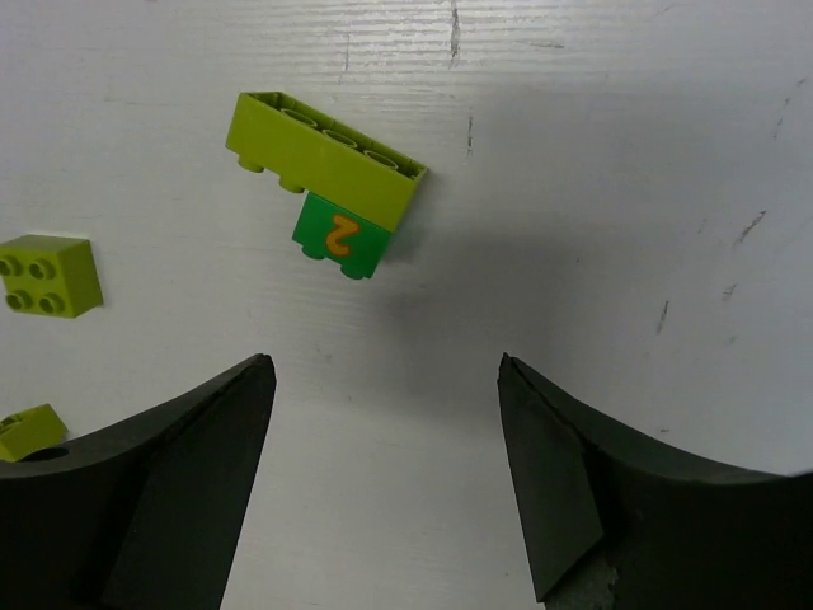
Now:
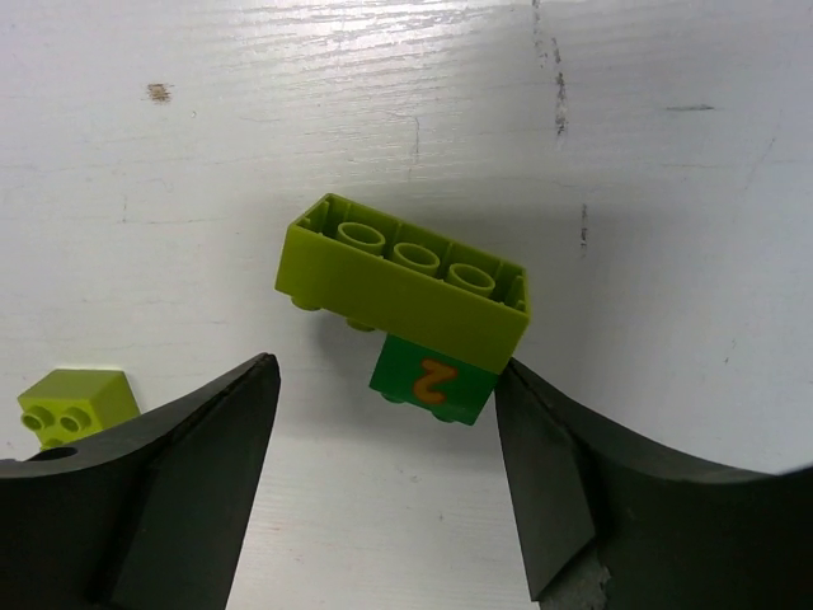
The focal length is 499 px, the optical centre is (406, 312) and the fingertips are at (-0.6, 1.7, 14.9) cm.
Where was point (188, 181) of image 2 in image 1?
[164, 69]
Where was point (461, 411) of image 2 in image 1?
[362, 263]
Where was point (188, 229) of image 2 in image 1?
[160, 112]
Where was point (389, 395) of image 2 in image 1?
[307, 250]
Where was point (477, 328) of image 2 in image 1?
[375, 189]
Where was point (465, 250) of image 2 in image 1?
[379, 146]
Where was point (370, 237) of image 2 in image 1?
[305, 120]
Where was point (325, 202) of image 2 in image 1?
[275, 94]
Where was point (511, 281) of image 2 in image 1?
[410, 170]
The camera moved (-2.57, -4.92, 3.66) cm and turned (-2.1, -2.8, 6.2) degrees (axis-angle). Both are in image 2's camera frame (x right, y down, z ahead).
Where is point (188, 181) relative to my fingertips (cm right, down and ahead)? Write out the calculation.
Match in image 1: (164, 69)
Lens distortion: small
Corrected for the turn = (164, 69) rotated by (2.1, 2.8, -6.2) degrees = (164, 78)
Parallax in y = 78 - 181 = -103 px
Pixels from centre = 78 - 312 = -234 px
Depth = (focal length * move down - pixels from centre * move ahead) / parallax = (499 * (-4.92) - (-234) * 3.66) / (-103) = (-2455.08 - (-856.44)) / (-103) = -1598.64 / (-103) = 15.5 cm
Right of the camera = (x - centre x) * depth / focal length = (188 - 406) * 15.5 / 499 = -6.8 cm
Down from the camera = (y - centre y) * depth / focal length = (181 - 312) * 15.5 / 499 = -4.1 cm
From the fingertips = (right, down, depth) - fingertips = (-6.8, -4.1, 15.5) - (-0.6, 1.7, 14.9) = (-6.2, -5.8, 0.6) cm
Between the fingers? no
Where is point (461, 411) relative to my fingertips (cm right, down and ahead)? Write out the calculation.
Match in image 1: (362, 263)
Lens distortion: small
Corrected for the turn = (362, 263) rotated by (2.1, 2.8, -6.2) degrees = (380, 248)
Parallax in y = 248 - 411 = -163 px
Pixels from centre = 248 - 312 = -64 px
Depth = (focal length * move down - pixels from centre * move ahead) / parallax = (499 * (-4.92) - (-64) * 3.66) / (-163) = (-2455.08 - (-234.24)) / (-163) = -2220.84 / (-163) = 13.6 cm
Right of the camera = (x - centre x) * depth / focal length = (461 - 406) * 13.6 / 499 = 1.5 cm
Down from the camera = (y - centre y) * depth / focal length = (411 - 312) * 13.6 / 499 = 2.7 cm
From the fingertips = (right, down, depth) - fingertips = (1.5, 2.7, 13.6) - (-0.6, 1.7, 14.9) = (2.1, 1.0, -1.3) cm
Between the fingers? maybe
